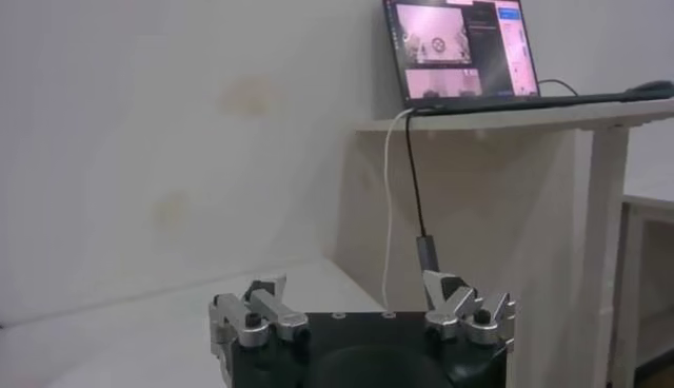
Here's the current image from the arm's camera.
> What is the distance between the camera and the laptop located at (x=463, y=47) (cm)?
I'd say 69.8 centimeters.
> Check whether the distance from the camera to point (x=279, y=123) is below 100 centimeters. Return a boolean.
true
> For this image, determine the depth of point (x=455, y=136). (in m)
It's 0.777 meters away.
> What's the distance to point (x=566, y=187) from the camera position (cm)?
Point (x=566, y=187) sits about 95.4 centimeters away.
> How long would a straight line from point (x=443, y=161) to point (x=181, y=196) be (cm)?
That's roughly 54.3 centimeters.
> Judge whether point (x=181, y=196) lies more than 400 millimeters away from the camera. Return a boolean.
true
